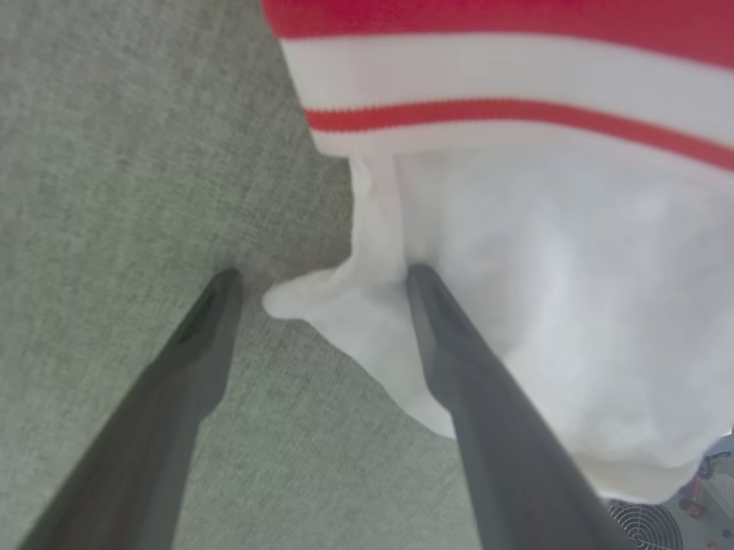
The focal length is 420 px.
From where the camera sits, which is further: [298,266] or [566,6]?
[298,266]

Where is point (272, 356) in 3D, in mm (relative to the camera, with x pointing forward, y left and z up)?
(105, 24, -20)

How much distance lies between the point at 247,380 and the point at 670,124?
0.111 m

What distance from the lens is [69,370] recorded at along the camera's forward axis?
102mm

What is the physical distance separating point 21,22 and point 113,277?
0.167 ft

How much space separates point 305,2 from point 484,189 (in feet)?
0.169

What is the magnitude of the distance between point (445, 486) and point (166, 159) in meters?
0.131

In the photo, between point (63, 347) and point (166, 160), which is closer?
point (166, 160)

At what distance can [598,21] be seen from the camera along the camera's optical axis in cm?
7.2

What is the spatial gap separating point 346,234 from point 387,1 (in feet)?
0.145

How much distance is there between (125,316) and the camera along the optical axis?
0.095 meters

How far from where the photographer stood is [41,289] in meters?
0.090

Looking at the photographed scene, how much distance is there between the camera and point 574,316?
0.364 feet

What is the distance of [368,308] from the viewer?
103 mm

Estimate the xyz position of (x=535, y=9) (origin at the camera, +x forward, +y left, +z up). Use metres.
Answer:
(0.070, -0.029, 0.045)

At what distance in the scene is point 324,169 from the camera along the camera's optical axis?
8.2cm

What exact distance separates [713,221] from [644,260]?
17 mm

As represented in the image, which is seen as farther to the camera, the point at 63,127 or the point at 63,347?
the point at 63,347

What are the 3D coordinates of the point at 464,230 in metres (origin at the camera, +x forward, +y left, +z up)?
(0.097, -0.022, 0.010)

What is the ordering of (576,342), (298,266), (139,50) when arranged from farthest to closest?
(576,342) → (298,266) → (139,50)

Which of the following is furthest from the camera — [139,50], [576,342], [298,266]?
[576,342]

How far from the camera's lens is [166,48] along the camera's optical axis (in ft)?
0.225

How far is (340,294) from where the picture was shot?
97 mm
